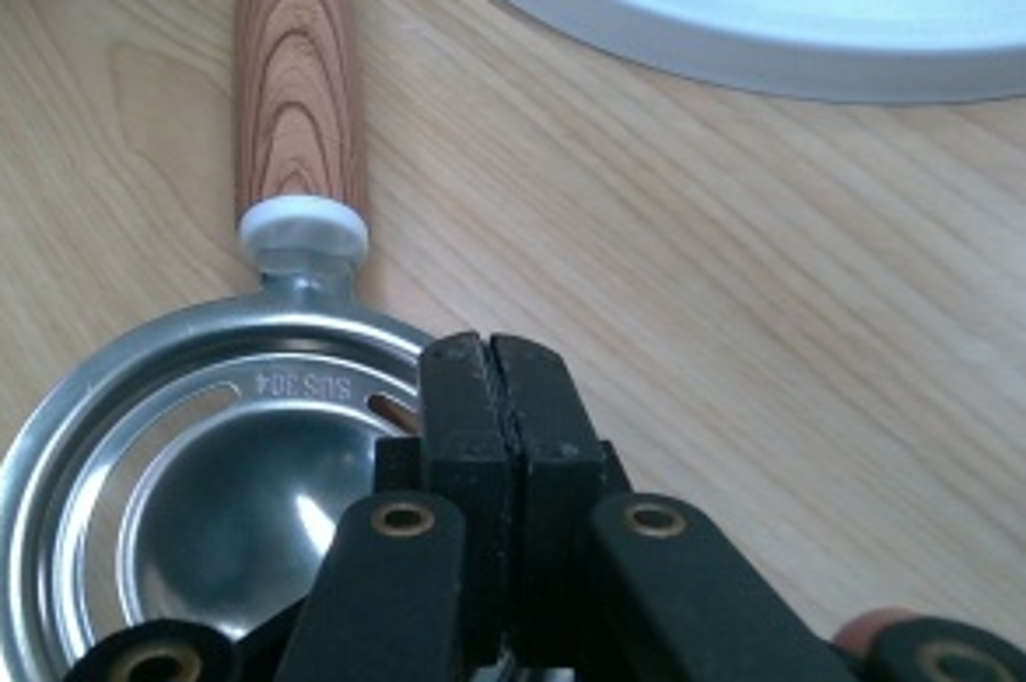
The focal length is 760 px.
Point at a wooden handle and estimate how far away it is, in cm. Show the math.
Position in the image: (299, 152)
Edges: (236, 87), (355, 87)
Size in the image = 355 − 236 = 119 px
Actual size ≈ 2.1 cm
Depth = focal length × actual size ÷ size in the image = 760 × 2.1 ÷ 119 = 13.4 cm
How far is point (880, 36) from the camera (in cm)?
13.9
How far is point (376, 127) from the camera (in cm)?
14.9
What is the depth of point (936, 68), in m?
0.14
